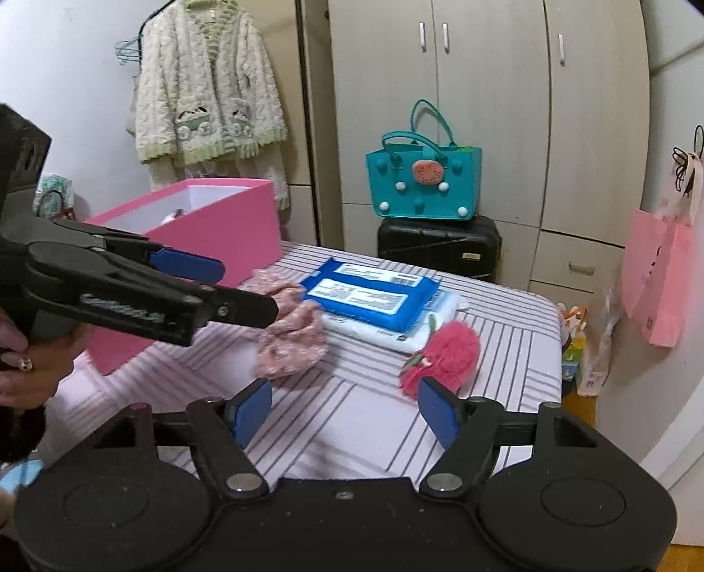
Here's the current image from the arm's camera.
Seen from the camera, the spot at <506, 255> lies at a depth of 108.4 centimeters.
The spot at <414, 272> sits 42.0 centimeters from the camera.
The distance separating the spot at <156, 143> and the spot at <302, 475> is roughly 107.9 centimeters.
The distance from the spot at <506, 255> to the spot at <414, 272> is 81.1 centimeters.
